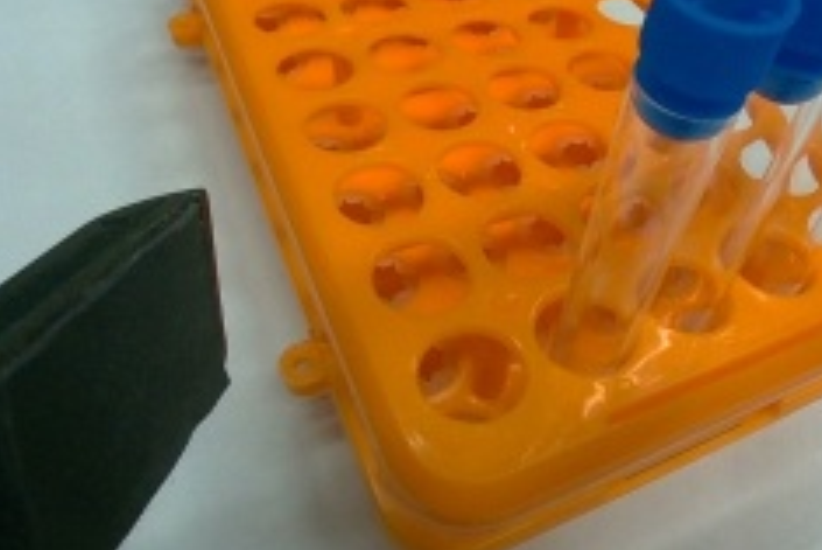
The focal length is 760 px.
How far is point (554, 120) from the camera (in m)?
0.179
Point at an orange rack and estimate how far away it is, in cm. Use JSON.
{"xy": [414, 19], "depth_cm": 20.3}
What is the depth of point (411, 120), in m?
0.180
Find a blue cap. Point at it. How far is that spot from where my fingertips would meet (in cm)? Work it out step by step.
Where the fingertips would meet: at (579, 244), depth ≈ 11.4 cm
Blue cap: at (722, 12), depth ≈ 8.8 cm
Ahead = object depth - fingertip depth = 8.8 - 11.4 = -2.6 cm
Right of the fingertips ≈ 1.5 cm
Down from the fingertips ≈ -2.9 cm
Distance = √(ahead² + right² + down²) = √((-2.6)² + 1.5² + (-2.9)²) = 4.2 cm
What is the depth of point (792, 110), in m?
0.112
